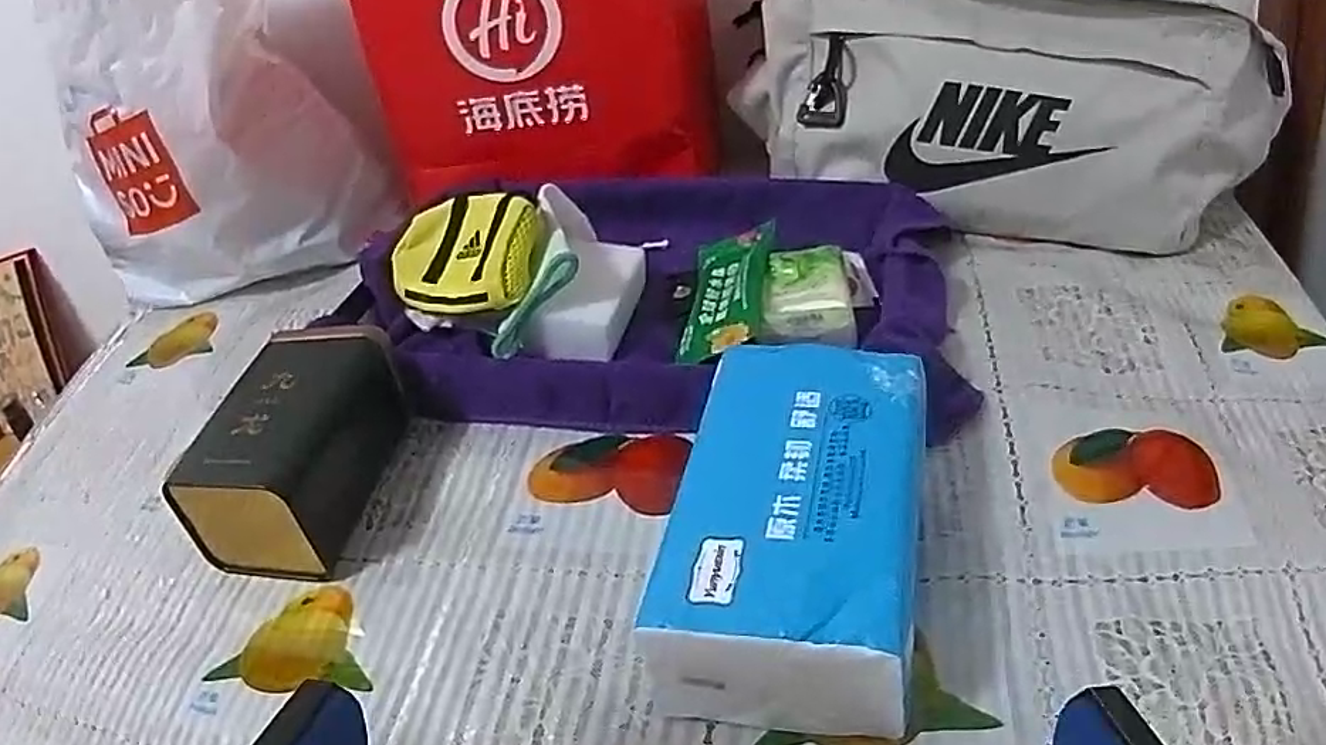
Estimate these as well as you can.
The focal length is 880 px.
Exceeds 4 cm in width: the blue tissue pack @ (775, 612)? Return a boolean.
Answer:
True
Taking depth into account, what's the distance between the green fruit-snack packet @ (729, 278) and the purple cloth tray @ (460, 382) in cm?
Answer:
16.5
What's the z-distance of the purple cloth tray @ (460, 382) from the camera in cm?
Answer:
43.9
